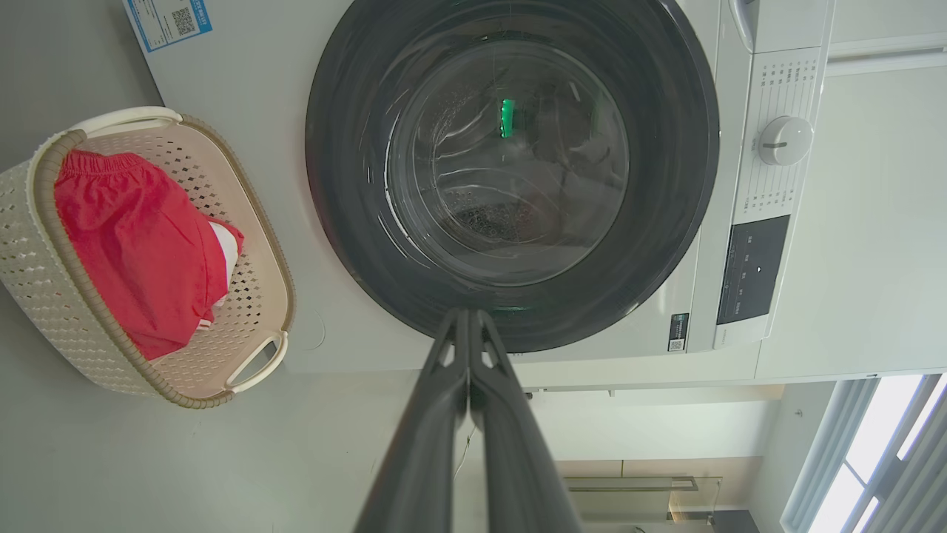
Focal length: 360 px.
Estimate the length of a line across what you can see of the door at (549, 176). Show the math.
Physical span ≈ 45.0 cm
Edges: (308, 176), (713, 176)
Apparent span = 713 − 308 = 405 px
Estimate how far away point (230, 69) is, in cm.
41.0
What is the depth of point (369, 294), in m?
0.478
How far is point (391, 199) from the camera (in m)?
0.464
